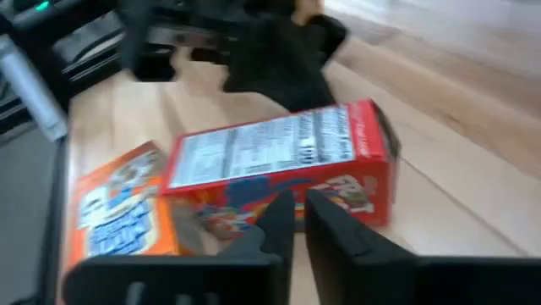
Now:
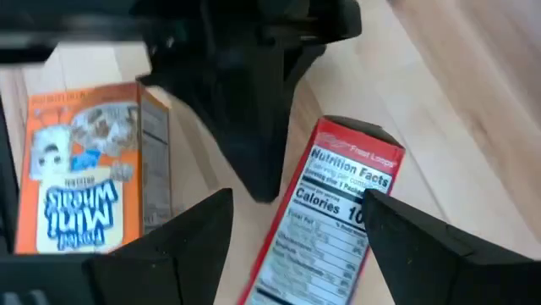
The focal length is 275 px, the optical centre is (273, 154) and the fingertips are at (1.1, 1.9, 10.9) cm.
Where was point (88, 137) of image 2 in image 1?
[121, 183]
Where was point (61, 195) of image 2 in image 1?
[99, 229]
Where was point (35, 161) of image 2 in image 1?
[81, 216]
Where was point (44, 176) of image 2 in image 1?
[88, 222]
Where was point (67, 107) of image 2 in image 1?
[103, 174]
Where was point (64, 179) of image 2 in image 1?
[104, 217]
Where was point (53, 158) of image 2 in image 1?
[95, 207]
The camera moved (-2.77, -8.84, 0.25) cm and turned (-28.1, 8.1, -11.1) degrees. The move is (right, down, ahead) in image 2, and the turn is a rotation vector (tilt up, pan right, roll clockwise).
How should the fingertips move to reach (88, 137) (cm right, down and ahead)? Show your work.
Match in image 1: (121, 183)
Lens distortion: small
With the camera's turn undone = (121, 183) rotated by (28.1, -8.1, 11.1) degrees = (56, -4)
Parallax in y = -4 - 137 = -141 px
Pixels from centre = -4 - 154 = -158 px
Depth = (focal length * move down - pixels from centre * move ahead) / parallax = (275 * (-8.84) - (-158) * 0.25) / (-141) = (-2431 - (-39.5)) / (-141) = -2391.5 / (-141) = 17.0 cm
Right of the camera ≈ -11.6 cm
Down from the camera ≈ -1.0 cm
Offset = (right, down, depth) - fingertips = (-11.6, -1.0, 17.0) - (1.1, 1.9, 10.9) = (-12.7, -2.9, 6.1) cm
Between the fingers? no
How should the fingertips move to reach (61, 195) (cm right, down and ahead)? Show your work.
Match in image 1: (99, 229)
Lens distortion: small
With the camera's turn undone = (99, 229) rotated by (28.1, -8.1, 11.1) degrees = (35, 48)
Parallax in y = 48 - 195 = -147 px
Pixels from centre = 48 - 154 = -106 px
Depth = (focal length * move down - pixels from centre * move ahead) / parallax = (275 * (-8.84) - (-106) * 0.25) / (-147) = (-2431 - (-26.5)) / (-147) = -2404.5 / (-147) = 16.4 cm
Right of the camera ≈ -12.9 cm
Down from the camera ≈ 2.5 cm
Offset = (right, down, depth) - fingertips = (-12.9, 2.5, 16.4) - (1.1, 1.9, 10.9) = (-14.0, 0.6, 5.5) cm
Between the fingers? no
